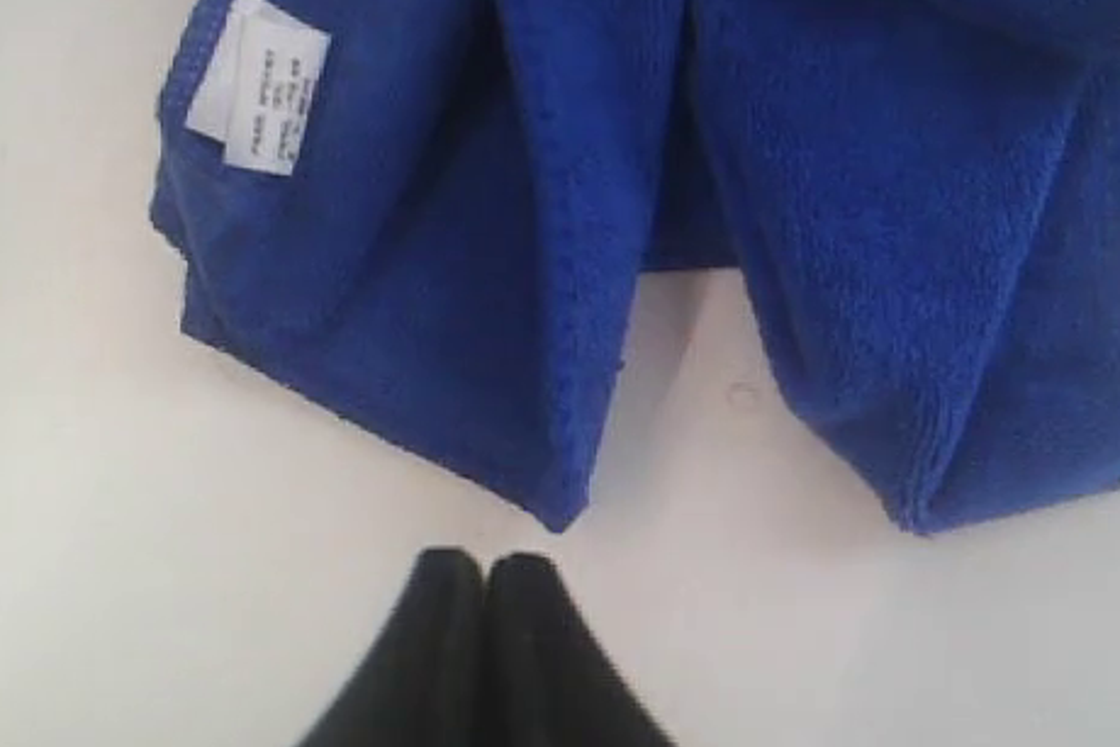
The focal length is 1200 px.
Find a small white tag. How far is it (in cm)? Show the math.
Pixel: (254, 98)
Edges: (233, 163), (283, 13)
Size in pixels = sqrt((283 - 233)**2 + (163 - 13)**2) = 158 px
Real size ~ 2.7 cm
Distance from the camera = focal length * real size / size in pixels = 1200 * 2.7 / 158 = 20.5 cm
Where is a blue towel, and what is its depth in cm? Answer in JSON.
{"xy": [634, 47], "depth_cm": 20.1}
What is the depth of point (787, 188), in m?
0.193
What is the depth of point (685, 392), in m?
0.214
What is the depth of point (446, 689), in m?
0.089
